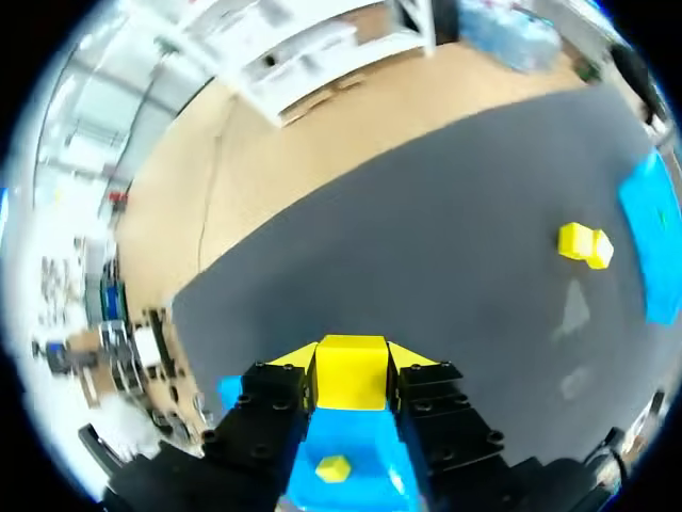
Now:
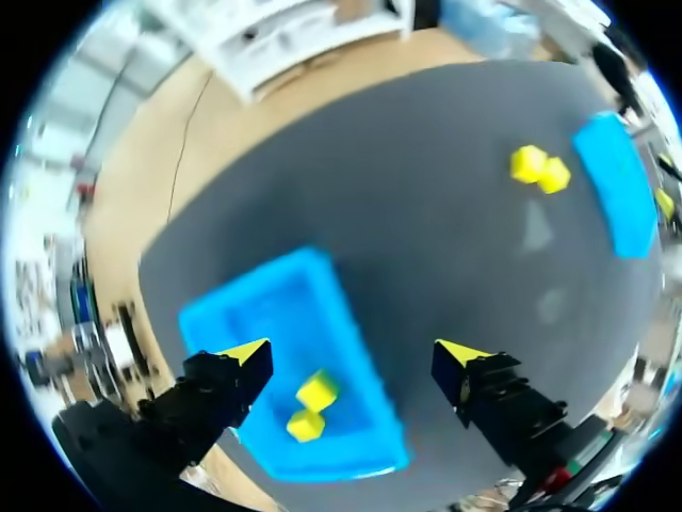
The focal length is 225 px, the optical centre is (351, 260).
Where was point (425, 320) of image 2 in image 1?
hidden
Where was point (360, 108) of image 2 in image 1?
[397, 173]
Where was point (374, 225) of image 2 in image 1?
[411, 318]
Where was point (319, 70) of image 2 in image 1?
[346, 93]
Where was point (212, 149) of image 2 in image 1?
[244, 173]
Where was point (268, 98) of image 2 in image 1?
[297, 121]
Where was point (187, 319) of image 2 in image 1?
[225, 393]
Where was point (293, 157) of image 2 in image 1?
[325, 234]
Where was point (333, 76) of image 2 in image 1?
[362, 97]
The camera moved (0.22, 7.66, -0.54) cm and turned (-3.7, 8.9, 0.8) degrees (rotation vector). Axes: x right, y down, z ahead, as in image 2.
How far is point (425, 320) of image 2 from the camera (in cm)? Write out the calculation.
Match in image 1: hidden, so can't triangulate
Depth by eye ≈ 21.6 cm
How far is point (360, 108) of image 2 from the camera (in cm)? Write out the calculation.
Match in image 1: (397, 173)
Lens distortion: too large to triangulate
Depth by eye ≈ 22.4 cm
